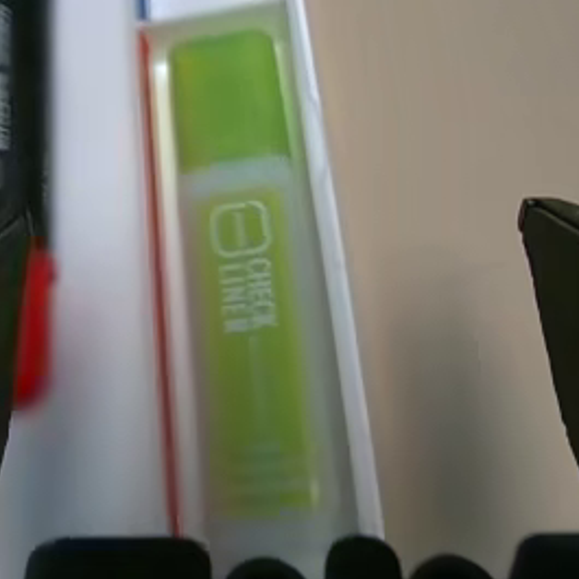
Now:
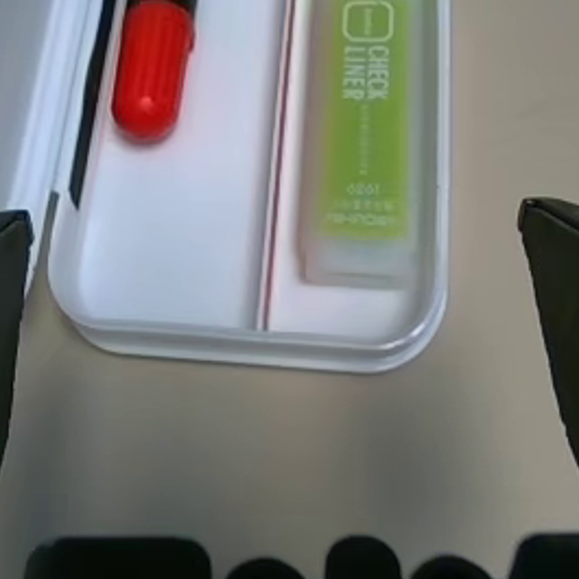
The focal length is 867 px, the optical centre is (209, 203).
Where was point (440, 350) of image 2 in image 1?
out of view
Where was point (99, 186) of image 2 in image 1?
out of view
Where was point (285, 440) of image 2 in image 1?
out of view
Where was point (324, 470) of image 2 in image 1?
out of view
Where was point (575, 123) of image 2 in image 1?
[493, 305]
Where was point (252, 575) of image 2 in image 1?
on the gripper
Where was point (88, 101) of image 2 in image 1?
out of view
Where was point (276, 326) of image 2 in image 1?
out of view
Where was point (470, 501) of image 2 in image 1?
out of view
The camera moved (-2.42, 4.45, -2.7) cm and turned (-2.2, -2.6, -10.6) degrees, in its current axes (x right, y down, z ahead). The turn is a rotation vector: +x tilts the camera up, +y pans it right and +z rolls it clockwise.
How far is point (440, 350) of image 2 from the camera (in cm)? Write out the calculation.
Match in image 1: out of view, so can't triangulate
Estimated depth ≈ 18.6 cm
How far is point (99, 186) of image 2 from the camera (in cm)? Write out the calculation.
Match in image 1: out of view, so can't triangulate
Estimated depth ≈ 20.6 cm
